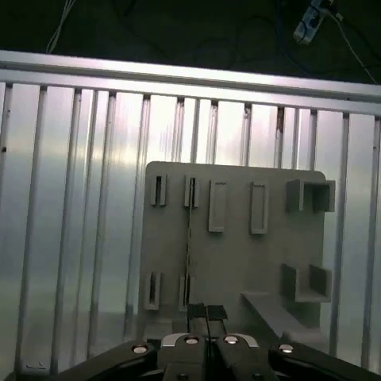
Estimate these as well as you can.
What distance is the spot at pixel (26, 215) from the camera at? Roughly 35.1 centimetres from the viewpoint.
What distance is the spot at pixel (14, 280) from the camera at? Roughly 34.6 centimetres from the viewpoint.
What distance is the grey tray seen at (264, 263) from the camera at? Roughly 35.5 centimetres from the viewpoint.
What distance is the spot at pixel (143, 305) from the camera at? Roughly 34.5 centimetres from the viewpoint.
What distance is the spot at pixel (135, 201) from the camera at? Roughly 36.2 centimetres from the viewpoint.
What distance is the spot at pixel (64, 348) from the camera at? Roughly 34.5 centimetres from the viewpoint.
